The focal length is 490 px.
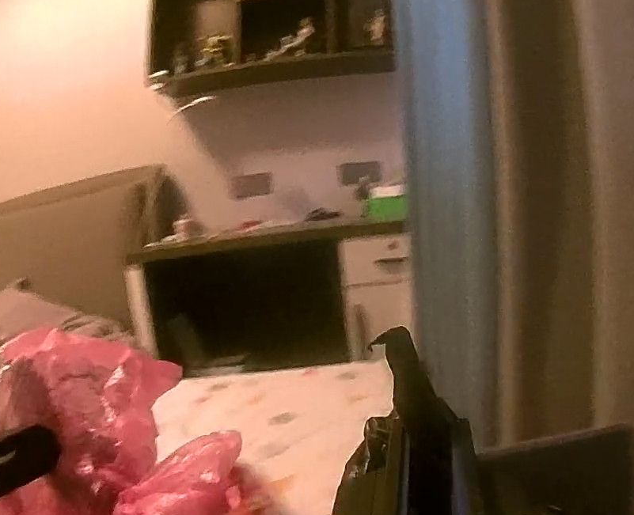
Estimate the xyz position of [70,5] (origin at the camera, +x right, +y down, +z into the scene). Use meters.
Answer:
(-1.276, -1.245, 1.965)

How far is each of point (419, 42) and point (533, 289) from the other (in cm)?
78.5

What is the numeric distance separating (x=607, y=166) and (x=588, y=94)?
0.069 meters

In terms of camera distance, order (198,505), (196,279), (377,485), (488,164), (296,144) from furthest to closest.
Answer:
(296,144) > (196,279) > (488,164) > (198,505) > (377,485)

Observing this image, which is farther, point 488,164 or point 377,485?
point 488,164

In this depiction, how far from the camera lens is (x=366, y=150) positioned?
202.7cm

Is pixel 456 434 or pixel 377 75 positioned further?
pixel 377 75

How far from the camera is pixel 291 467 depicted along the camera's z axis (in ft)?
1.503

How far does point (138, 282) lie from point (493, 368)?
126.1 centimetres

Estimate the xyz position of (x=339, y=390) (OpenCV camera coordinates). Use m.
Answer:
(0.028, 0.177, 0.640)

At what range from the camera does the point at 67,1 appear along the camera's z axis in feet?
6.446

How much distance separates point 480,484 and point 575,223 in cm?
43.4

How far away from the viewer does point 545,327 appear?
47.0 centimetres

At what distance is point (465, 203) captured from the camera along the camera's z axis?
26.12 inches

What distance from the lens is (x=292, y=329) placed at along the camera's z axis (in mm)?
1765

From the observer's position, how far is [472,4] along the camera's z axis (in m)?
0.566

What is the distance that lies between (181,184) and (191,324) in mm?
618

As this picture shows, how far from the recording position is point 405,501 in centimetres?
8.3

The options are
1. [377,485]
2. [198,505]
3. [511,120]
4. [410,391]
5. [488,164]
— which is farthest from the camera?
[488,164]

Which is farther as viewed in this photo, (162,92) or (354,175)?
(354,175)

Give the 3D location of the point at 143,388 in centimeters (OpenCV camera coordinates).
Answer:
(-7.5, 5.1, 19.2)

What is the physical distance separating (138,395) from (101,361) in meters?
0.021

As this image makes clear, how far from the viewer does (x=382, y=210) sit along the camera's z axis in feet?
5.916
